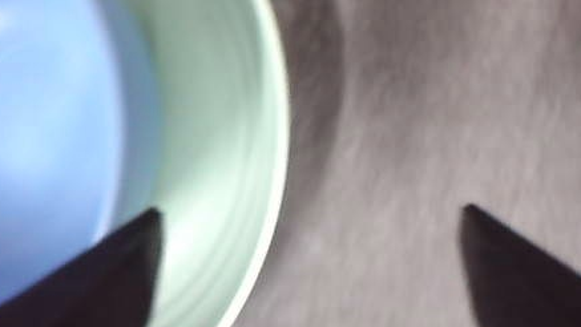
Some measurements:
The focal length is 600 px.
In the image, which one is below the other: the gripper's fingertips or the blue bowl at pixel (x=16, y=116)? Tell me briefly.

In the image, the gripper's fingertips are below the blue bowl at pixel (x=16, y=116).

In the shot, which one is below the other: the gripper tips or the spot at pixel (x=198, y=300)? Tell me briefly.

The spot at pixel (x=198, y=300) appears below the gripper tips in the shot.

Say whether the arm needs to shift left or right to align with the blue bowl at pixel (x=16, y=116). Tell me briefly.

Should be left.

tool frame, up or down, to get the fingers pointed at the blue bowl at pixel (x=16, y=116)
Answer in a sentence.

Move the gripper down.

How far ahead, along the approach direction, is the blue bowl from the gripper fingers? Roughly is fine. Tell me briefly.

Around 10 centimetres forward.

